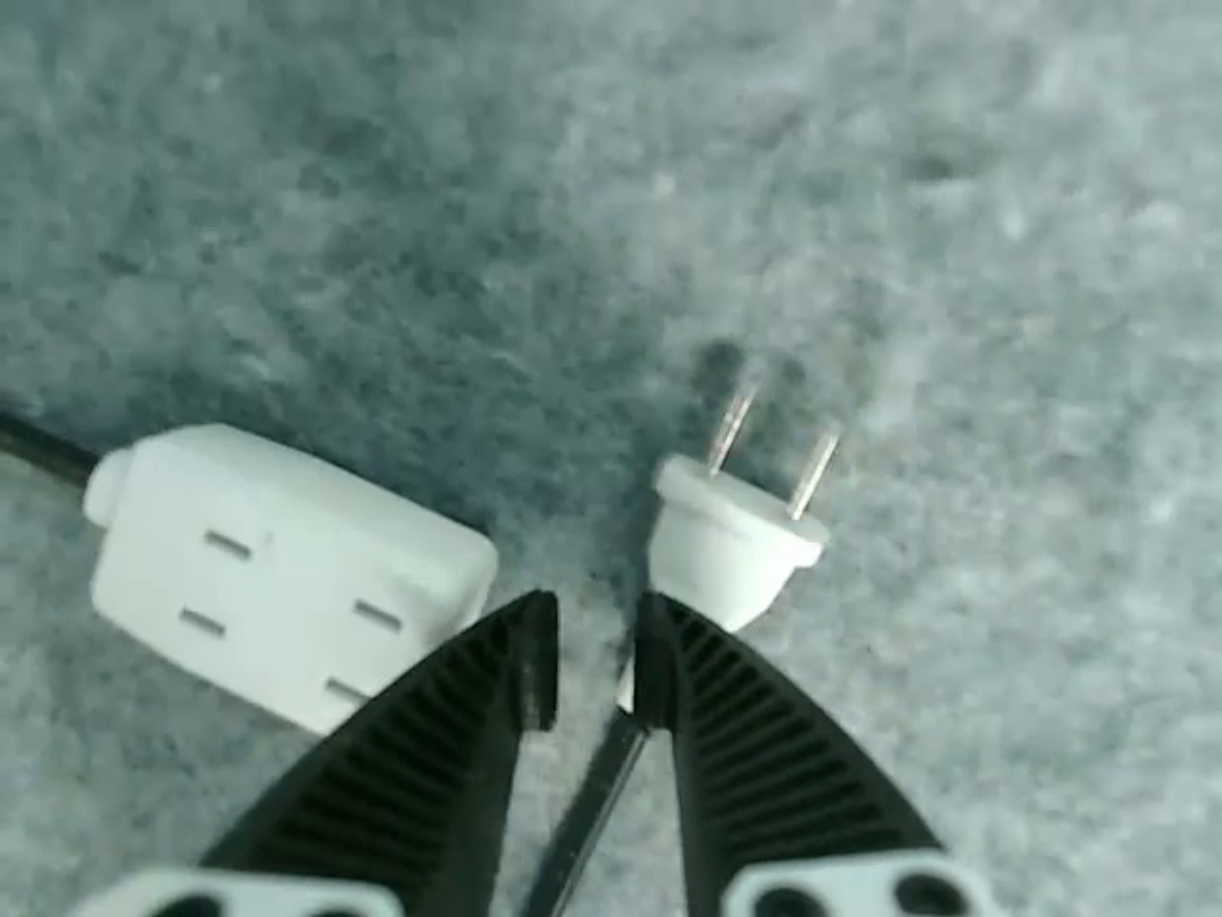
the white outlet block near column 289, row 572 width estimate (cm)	3.2
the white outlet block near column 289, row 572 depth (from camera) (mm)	111
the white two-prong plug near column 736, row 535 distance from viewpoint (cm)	11.5
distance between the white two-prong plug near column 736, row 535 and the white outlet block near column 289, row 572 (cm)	5.8
